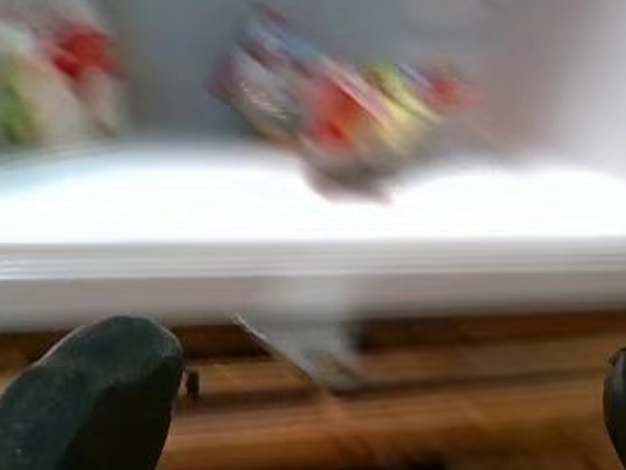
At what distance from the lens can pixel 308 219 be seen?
28.3cm

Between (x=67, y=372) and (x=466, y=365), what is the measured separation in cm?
22.1

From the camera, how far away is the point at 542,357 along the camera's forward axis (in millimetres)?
284

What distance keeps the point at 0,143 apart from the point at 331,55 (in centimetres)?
21.0

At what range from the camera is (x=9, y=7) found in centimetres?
30.3

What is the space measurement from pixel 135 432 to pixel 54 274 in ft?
0.58

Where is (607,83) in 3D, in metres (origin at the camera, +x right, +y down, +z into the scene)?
(0.151, -0.077, 0.355)

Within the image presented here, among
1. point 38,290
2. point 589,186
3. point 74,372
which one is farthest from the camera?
point 589,186

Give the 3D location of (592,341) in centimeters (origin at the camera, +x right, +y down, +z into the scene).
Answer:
(12.4, 4.7, 30.0)

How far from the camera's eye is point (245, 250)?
261 mm

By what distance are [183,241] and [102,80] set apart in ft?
0.38

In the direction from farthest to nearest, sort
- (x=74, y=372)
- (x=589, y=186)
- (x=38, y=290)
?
(x=589, y=186) → (x=38, y=290) → (x=74, y=372)

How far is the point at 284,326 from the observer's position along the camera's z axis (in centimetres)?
27.2

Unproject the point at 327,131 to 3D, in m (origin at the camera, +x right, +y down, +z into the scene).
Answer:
(0.007, -0.044, 0.306)

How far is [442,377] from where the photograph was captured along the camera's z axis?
10.34 inches

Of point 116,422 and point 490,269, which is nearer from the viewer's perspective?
point 116,422

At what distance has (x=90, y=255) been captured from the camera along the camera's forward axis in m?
0.25

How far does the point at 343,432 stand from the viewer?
22.7 centimetres

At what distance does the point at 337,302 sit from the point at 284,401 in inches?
2.08

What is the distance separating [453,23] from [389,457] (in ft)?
1.01

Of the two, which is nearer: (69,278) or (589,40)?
(69,278)

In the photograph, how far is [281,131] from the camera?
0.36 meters

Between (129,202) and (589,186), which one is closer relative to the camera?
(129,202)
